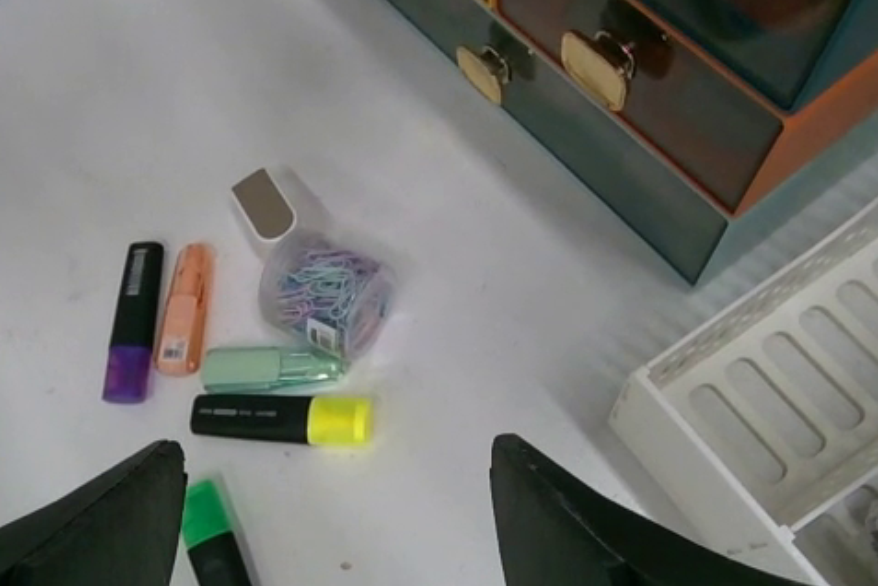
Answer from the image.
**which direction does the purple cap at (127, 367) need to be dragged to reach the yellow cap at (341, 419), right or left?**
right

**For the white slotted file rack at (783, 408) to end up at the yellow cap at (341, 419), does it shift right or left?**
left

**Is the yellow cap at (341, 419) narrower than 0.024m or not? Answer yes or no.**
no

